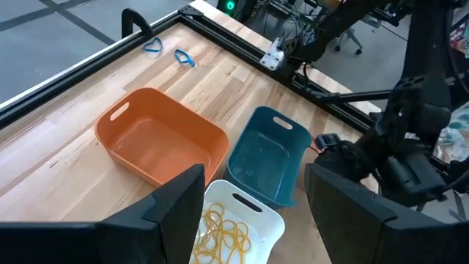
Is the orange basket at x=158, y=138 positioned to the left or right of the gripper in this frame? Tell me briefly.
Answer: Hmm, left.
Suppose you drive the end effector forward by 20 cm. Would you still come up short of the orange basket at x=158, y=138? (Y/N)
Answer: Y.
How far the fingers are from the teal basket at x=264, y=160? A rough figure will do. Answer in a sentence.
Answer: Distance is 44 cm.
To line the tool tip up with the white basket at x=264, y=221, do you move up or down in the image? Answer in a sentence.
Answer: Shift down.
Horizontal alignment with the white basket at x=264, y=221 requires moving which way, left or right? Answer in a sentence.
Answer: For the white basket at x=264, y=221, it's right.
Estimate how much forward motion is left before the fingertips draw level with the white basket at x=264, y=221. A rough figure will do. Tell me briefly.
Answer: Around 24 cm forward.
